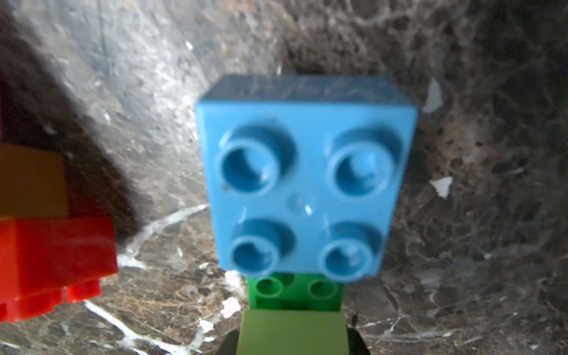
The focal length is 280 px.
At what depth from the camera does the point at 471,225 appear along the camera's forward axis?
0.096 metres

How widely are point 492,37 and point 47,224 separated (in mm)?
127

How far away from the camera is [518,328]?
0.410ft

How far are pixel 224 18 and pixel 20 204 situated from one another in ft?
0.232

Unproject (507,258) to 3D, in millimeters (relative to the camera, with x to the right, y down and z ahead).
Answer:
(85, 29, 104)

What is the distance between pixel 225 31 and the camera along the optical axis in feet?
0.229

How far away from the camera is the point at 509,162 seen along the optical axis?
8.4 centimetres

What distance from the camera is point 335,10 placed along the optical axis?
0.066 metres

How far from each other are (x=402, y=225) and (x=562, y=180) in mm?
49

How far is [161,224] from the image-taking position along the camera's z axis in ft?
0.339

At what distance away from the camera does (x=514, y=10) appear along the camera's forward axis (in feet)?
0.211

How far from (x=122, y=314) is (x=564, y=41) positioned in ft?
0.607

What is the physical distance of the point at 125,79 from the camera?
0.077 metres

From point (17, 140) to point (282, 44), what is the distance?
87mm

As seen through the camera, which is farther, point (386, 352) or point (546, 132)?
point (386, 352)

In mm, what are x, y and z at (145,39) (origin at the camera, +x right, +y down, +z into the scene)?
(-35, -32, 72)

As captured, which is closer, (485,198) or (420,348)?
(485,198)

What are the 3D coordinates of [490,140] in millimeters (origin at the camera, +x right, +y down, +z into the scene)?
(60, -10, 80)

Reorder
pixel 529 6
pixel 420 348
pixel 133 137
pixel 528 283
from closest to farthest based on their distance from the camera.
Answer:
1. pixel 529 6
2. pixel 133 137
3. pixel 528 283
4. pixel 420 348

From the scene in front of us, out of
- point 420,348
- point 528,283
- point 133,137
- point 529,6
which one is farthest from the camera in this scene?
point 420,348

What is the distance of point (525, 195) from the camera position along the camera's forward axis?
0.089 meters

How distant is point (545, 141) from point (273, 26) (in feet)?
0.272

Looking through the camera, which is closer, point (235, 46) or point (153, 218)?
point (235, 46)
